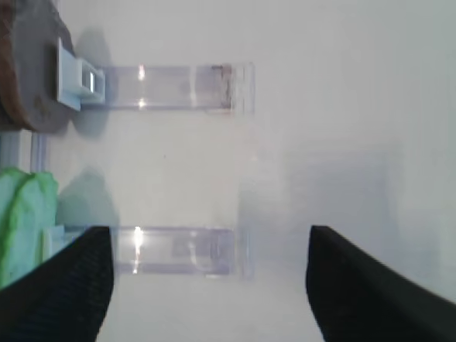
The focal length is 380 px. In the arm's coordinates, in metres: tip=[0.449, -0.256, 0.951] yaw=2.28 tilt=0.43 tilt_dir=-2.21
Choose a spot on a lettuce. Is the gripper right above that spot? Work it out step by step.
Lettuce: pixel (3, 224)
Spot straight below the gripper: (229, 215)
Gap right in the picture ≈ -0.121 m
Gap up in the picture ≈ 0.000 m
Picture right, in the arm's axes = (cos(yaw), sin(yaw)) = (cos(2.28), sin(2.28)) = (-0.651, 0.759)
Picture up, in the arm's axes = (-sin(yaw), cos(yaw)) = (-0.759, -0.651)
Move = gap right × picture right + gap up × picture up = -0.121 × (-0.651, 0.759) + 0.000 × (-0.759, -0.651) = (0.079, -0.092) m
Target = tip + move = (0.449, -0.256) + (0.079, -0.092) = (0.528, -0.348) m
Distance to move = √(0.079² + (-0.092)²) = 0.121 m
Lined up (within 0.02 m)? 0.121 ≥ 0.02, so no
